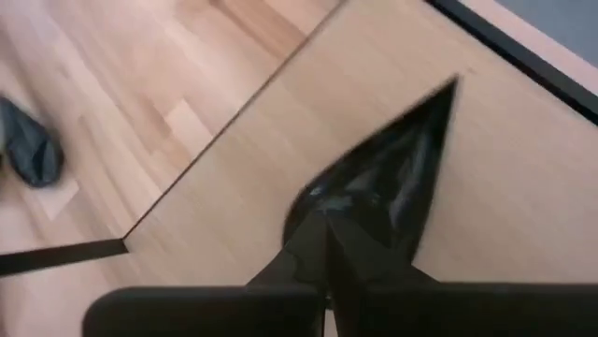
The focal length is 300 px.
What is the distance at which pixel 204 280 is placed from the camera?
6.07 inches

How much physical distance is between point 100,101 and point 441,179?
0.266 m

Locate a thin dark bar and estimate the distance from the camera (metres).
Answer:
(73,255), 0.148 metres

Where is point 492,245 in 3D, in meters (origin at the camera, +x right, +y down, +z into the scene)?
(0.074, 0.028, 0.115)

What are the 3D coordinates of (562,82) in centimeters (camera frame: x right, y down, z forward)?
(10.7, -3.6, 12.2)

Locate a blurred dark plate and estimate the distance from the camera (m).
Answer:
(34, 145), 0.254 m

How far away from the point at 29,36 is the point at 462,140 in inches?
15.20

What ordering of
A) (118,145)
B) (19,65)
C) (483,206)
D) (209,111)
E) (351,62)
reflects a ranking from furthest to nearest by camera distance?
(19,65), (118,145), (209,111), (351,62), (483,206)

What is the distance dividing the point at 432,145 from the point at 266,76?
0.128 m

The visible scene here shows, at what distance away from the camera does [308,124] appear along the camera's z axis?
0.474 feet

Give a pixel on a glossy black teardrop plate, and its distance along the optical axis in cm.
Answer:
[397,178], 11.5 cm

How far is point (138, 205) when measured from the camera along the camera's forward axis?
0.752 ft

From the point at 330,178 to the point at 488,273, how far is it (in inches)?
2.76

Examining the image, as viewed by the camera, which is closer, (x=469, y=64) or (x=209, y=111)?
(x=469, y=64)

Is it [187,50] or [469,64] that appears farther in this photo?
[187,50]

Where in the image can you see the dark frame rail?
(523, 51)

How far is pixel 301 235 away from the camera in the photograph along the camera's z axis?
8.2cm

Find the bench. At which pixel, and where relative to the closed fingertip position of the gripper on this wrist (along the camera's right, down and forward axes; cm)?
[523, 187], offset (7.5, -1.2, 0.4)

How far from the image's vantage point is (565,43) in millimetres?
155

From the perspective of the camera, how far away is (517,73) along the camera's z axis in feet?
0.389

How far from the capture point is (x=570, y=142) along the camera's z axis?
11.0 cm

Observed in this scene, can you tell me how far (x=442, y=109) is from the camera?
11.9 cm
